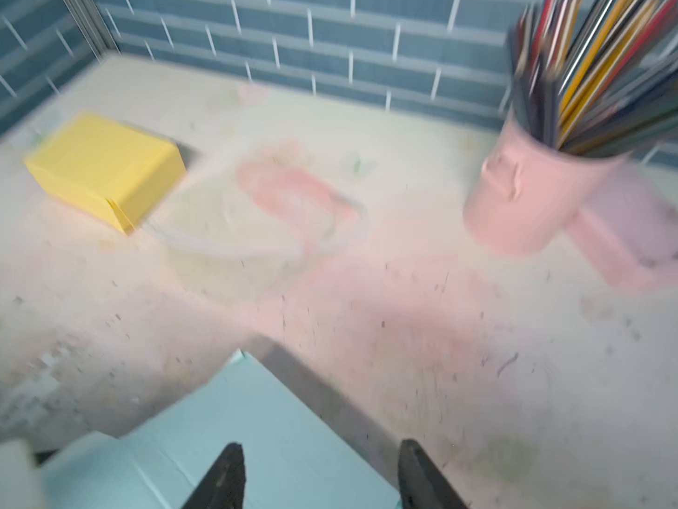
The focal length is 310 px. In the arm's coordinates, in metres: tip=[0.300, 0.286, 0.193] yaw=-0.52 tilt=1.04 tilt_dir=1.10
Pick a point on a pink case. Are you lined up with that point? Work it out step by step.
Pink case: at (648, 250)
Going straight down, the gripper lands at: (331, 477)
Offset right in the image ≈ 0.301 m
Offset up in the image ≈ 0.168 m
Image right, in the arm's axes = (cos(yaw), sin(yaw)) = (cos(-0.52), sin(-0.52)) = (0.868, -0.497)
Image up, in the arm's axes = (-sin(yaw), cos(yaw)) = (0.497, 0.868)
Move = offset right × image right + offset up × image up = 0.301 × (0.868, -0.497) + 0.168 × (0.497, 0.868) = (0.345, -0.004) m
Goal = tip + move = (0.300, 0.286) + (0.345, -0.004) = (0.645, 0.282) m
Distance to move = √(0.345² + (-0.004)²) = 0.345 m
Lined up (within 0.02 m)? 0.345 ≥ 0.02, so no
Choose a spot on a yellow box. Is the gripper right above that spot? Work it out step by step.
Yellow box: at (99, 165)
Going straight down, the gripper lands at: (331, 477)
Offset right in the image ≈ -0.263 m
Offset up in the image ≈ 0.300 m
Image right, in the arm's axes = (cos(yaw), sin(yaw)) = (cos(-0.52), sin(-0.52)) = (0.868, -0.497)
Image up, in the arm's axes = (-sin(yaw), cos(yaw)) = (0.497, 0.868)
Move = offset right × image right + offset up × image up = -0.263 × (0.868, -0.497) + 0.300 × (0.497, 0.868) = (-0.079, 0.391) m
Goal = tip + move = (0.300, 0.286) + (-0.079, 0.391) = (0.221, 0.677) m
Distance to move = √((-0.079)² + 0.391²) = 0.399 m
Lined up (within 0.02 m)? 0.399 ≥ 0.02, so no
